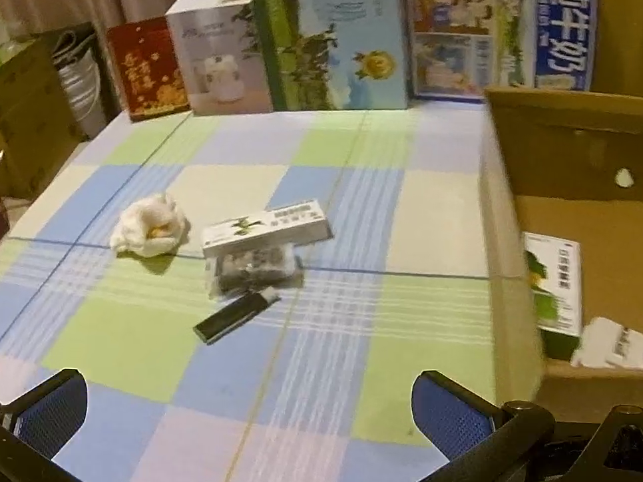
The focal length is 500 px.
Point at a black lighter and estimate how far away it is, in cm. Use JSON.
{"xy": [236, 317], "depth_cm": 44.2}
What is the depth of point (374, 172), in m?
0.579
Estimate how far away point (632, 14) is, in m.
0.542
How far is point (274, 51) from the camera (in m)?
0.673
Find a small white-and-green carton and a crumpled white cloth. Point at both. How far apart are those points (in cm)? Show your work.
Small white-and-green carton: pixel (266, 229), depth ≈ 49.3 cm
Crumpled white cloth: pixel (150, 226), depth ≈ 52.2 cm
Gap across the image ≈ 12.2 cm
Depth gap = 52.2 − 49.3 = 2.9 cm
Distance = √(gap across the image² + depth gap²) = √(12.2² + 2.9²) = 12.5 cm
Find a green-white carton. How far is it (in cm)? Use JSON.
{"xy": [554, 294], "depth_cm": 34.8}
